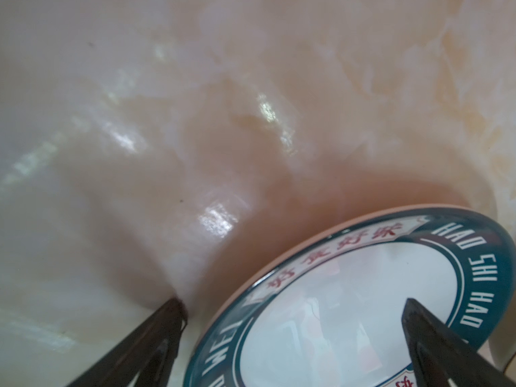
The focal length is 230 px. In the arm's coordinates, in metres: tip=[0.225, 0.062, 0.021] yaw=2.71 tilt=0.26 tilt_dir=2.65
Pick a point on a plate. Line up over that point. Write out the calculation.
Plate: at (307, 326)
Spot straight below the gripper: (283, 289)
Gap right in the picture ~ 0.013 m
Gap up in the picture ~ -0.036 m
Picture right, in the arm's axes = (cos(yaw), sin(yaw)) = (cos(2.71), sin(2.71)) = (-0.908, 0.418)
Picture up, in the arm's axes = (-sin(yaw), cos(yaw)) = (-0.418, -0.908)
Move = gap right * picture right + gap up * picture up = 0.013 * (-0.908, 0.418) + (-0.036) * (-0.418, -0.908) = (0.003, 0.038) m
Goal = tip + move = (0.225, 0.062) + (0.003, 0.038) = (0.228, 0.100) m
Length of the move = sqrt(0.003**2 + 0.038**2) = 0.038 m
Lined up before the move (within 0.02 m)? 0.038 >= 0.02, so no
